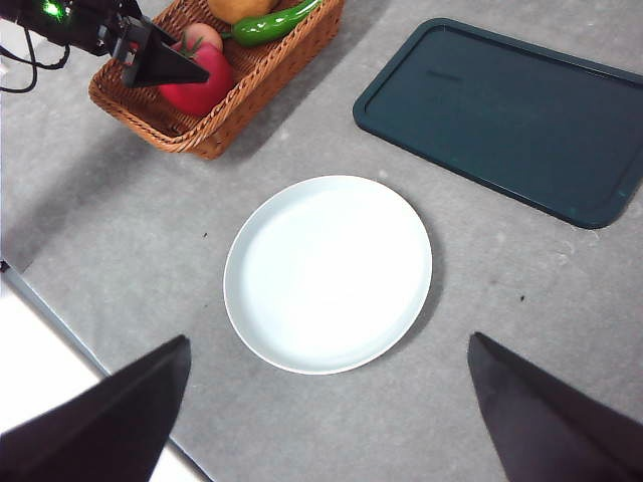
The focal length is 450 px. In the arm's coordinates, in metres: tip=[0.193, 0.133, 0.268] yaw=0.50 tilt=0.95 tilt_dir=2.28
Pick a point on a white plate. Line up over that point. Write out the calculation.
White plate: at (327, 278)
Where the gripper would land: (422, 453)
Error right in the image ≈ -0.068 m
Error up in the image ≈ 0.140 m
Image right, in the arm's axes = (cos(yaw), sin(yaw)) = (cos(0.50), sin(0.50)) = (0.878, 0.479)
Image up, in the arm's axes = (-sin(yaw), cos(yaw)) = (-0.479, 0.878)
Move = error right × image right + error up × image up = -0.068 × (0.878, 0.479) + 0.140 × (-0.479, 0.878) = (-0.127, 0.090) m
Goal = tip + move = (0.193, 0.133) + (-0.127, 0.090) = (0.066, 0.223) m
Distance to move = √((-0.127)² + 0.090²) = 0.156 m
Already lined up (within 0.02 m)? 0.156 ≥ 0.02, so no
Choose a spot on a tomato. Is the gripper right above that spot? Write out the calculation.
Tomato: at (195, 99)
Where the gripper would land: (422, 453)
Error right in the image ≈ -0.206 m
Error up in the image ≈ 0.349 m
Image right, in the arm's axes = (cos(yaw), sin(yaw)) = (cos(0.50), sin(0.50)) = (0.878, 0.479)
Image up, in the arm's axes = (-sin(yaw), cos(yaw)) = (-0.479, 0.878)
Move = error right × image right + error up × image up = -0.206 × (0.878, 0.479) + 0.349 × (-0.479, 0.878) = (-0.348, 0.208) m
Goal = tip + move = (0.193, 0.133) + (-0.348, 0.208) = (-0.155, 0.341) m
Distance to move = √((-0.348)² + 0.208²) = 0.405 m
Lined up (within 0.02 m)? 0.405 ≥ 0.02, so no
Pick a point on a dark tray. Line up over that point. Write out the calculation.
Dark tray: at (541, 125)
Where the gripper would land: (422, 453)
Error right in the image ≈ 0.136 m
Error up in the image ≈ 0.271 m
Image right, in the arm's axes = (cos(yaw), sin(yaw)) = (cos(0.50), sin(0.50)) = (0.878, 0.479)
Image up, in the arm's axes = (-sin(yaw), cos(yaw)) = (-0.479, 0.878)
Move = error right × image right + error up × image up = 0.136 × (0.878, 0.479) + 0.271 × (-0.479, 0.878) = (-0.010, 0.303) m
Goal = tip + move = (0.193, 0.133) + (-0.010, 0.303) = (0.183, 0.436) m
Distance to move = √((-0.010)² + 0.303²) = 0.303 m
Already lined up (within 0.02 m)? 0.303 ≥ 0.02, so no
